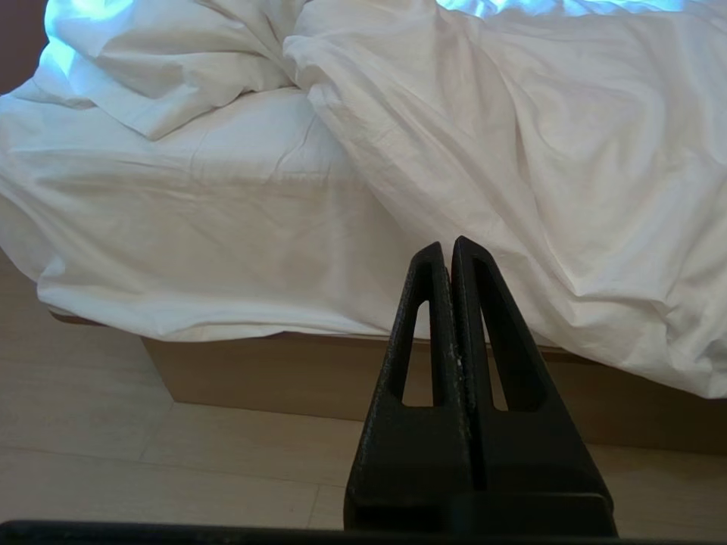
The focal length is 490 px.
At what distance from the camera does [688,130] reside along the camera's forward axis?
17.46 inches

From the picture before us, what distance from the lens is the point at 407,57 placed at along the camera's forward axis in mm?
440

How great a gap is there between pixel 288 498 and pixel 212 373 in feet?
0.829

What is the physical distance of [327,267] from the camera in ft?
2.052

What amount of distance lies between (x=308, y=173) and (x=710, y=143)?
0.409 meters

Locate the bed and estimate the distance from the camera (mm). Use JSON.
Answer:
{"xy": [260, 370], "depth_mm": 856}

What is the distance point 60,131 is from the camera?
0.661 m

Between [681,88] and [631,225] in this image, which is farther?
[681,88]

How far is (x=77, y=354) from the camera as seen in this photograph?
1.104 m

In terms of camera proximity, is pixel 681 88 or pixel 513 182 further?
pixel 681 88

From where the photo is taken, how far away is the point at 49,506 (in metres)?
0.865

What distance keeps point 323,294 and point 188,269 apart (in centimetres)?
19.1

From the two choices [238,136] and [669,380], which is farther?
[238,136]

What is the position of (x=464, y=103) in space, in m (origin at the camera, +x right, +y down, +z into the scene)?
(0.091, -0.152, 0.436)

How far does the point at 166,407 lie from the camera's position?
97.9cm

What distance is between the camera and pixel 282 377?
2.811ft

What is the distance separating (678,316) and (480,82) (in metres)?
0.275

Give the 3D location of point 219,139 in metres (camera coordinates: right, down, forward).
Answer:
(-0.169, -0.157, 0.596)
